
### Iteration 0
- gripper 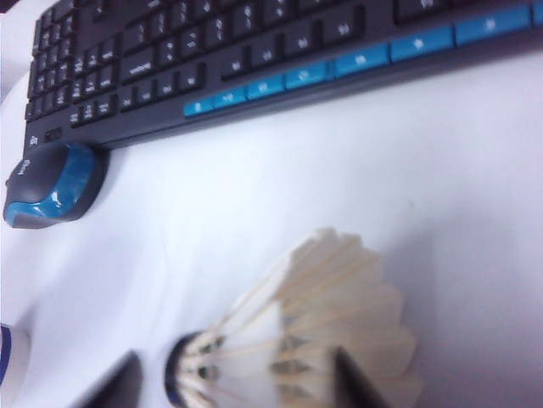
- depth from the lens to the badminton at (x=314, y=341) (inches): 3

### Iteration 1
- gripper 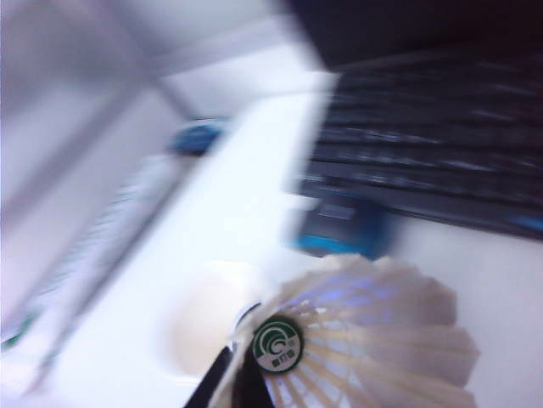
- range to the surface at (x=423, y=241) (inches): 11
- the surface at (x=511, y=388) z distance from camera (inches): 8
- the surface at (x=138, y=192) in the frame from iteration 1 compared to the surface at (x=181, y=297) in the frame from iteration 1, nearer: surface at (x=181, y=297) in the frame from iteration 1
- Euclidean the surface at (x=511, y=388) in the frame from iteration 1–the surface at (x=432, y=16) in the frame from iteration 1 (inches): 9
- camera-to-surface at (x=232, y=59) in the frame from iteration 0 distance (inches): 7
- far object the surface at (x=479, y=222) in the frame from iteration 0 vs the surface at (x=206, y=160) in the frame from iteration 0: surface at (x=206, y=160) in the frame from iteration 0
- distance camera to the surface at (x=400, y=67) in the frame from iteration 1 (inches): 14
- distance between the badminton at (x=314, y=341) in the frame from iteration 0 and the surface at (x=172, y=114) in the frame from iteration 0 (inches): 6
